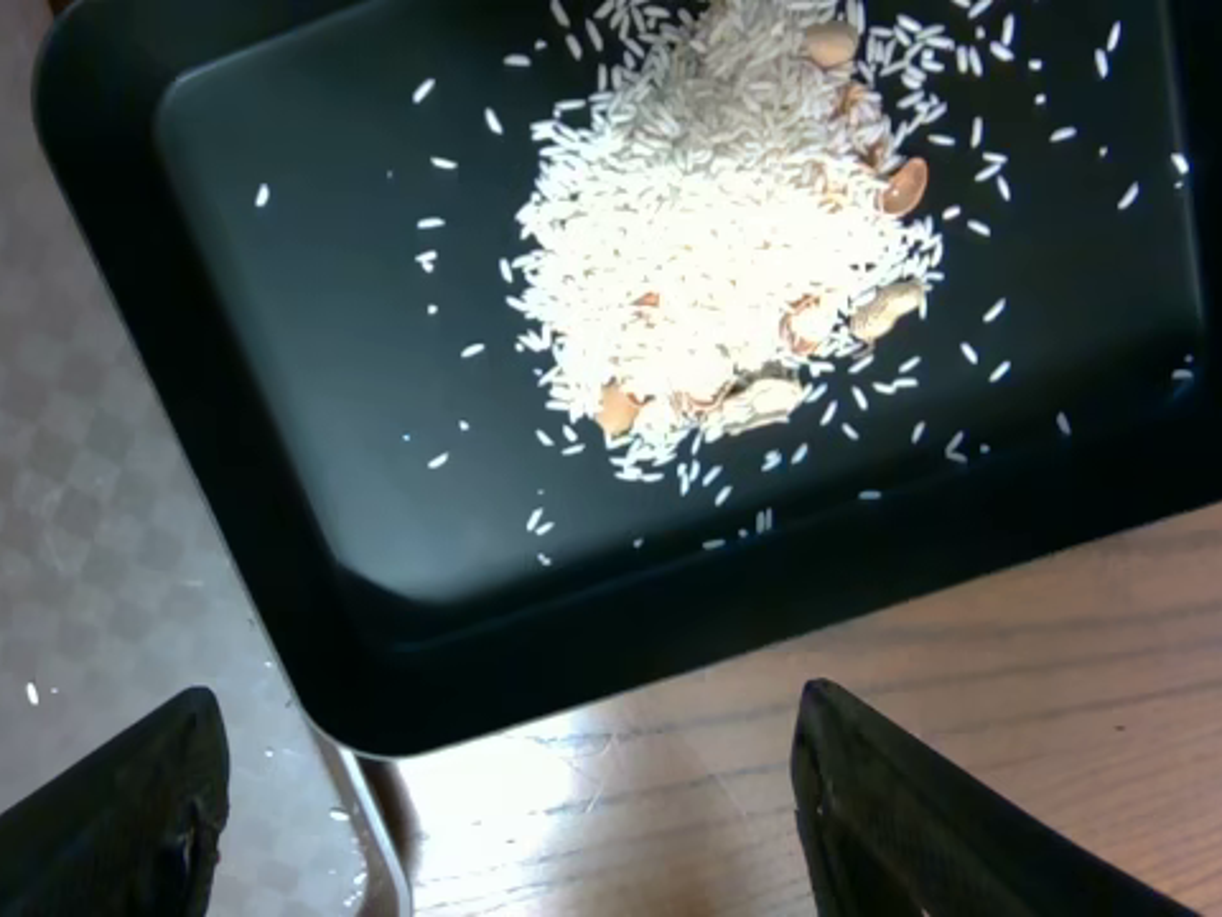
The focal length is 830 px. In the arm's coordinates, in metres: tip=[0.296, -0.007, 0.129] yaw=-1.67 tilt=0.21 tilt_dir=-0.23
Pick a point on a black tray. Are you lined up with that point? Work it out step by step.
Black tray: at (441, 638)
Where the gripper would land: (482, 473)
Offset right in the image: about -0.012 m
Offset up in the image: about -0.050 m
Image right, in the arm's axes = (cos(yaw), sin(yaw)) = (cos(-1.67), sin(-1.67)) = (-0.099, -0.995)
Image up, in the arm's axes = (-sin(yaw), cos(yaw)) = (0.995, -0.099)
Move = offset right * image right + offset up * image up = -0.012 * (-0.099, -0.995) + (-0.050) * (0.995, -0.099) = (-0.049, 0.017) m
Goal = tip + move = (0.296, -0.007) + (-0.049, 0.017) = (0.247, 0.010) m
Distance to move = sqrt((-0.049)^2 + 0.017^2) = 0.052 m
Lined up (within 0.02 m)? 0.052 >= 0.02, so no
